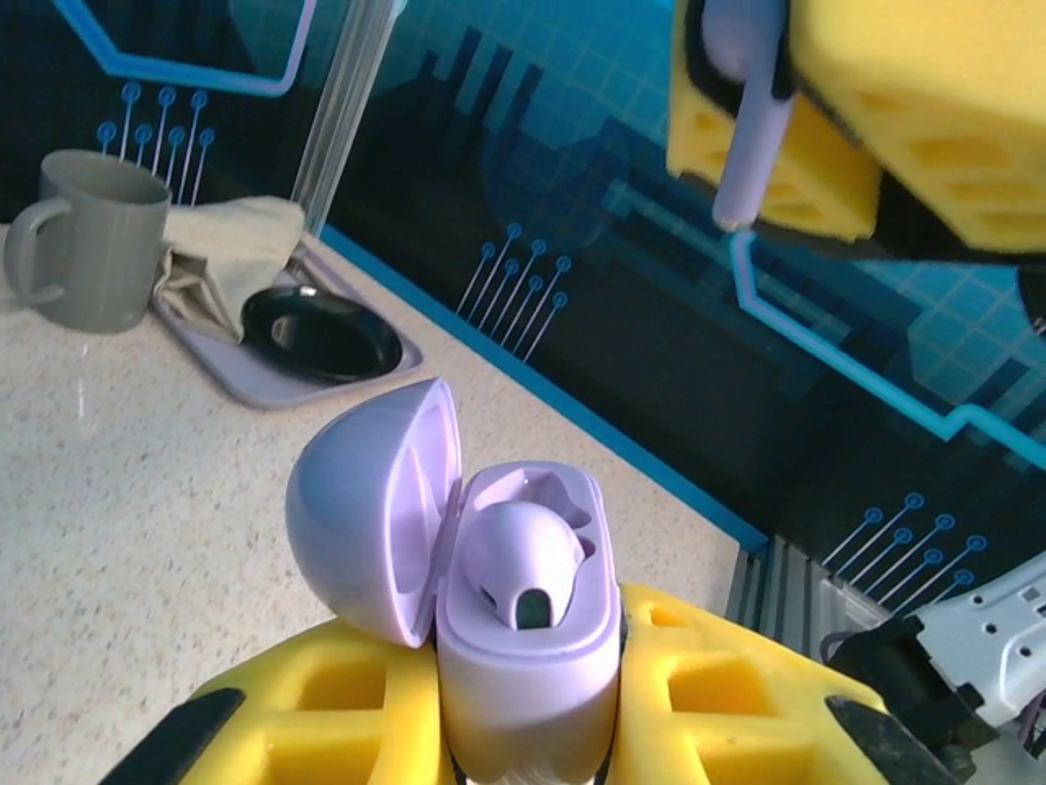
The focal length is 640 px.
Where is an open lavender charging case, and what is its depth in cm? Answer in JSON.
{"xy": [515, 640], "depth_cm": 6.3}
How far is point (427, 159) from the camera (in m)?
0.787
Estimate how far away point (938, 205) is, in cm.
9.6
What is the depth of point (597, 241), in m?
0.731
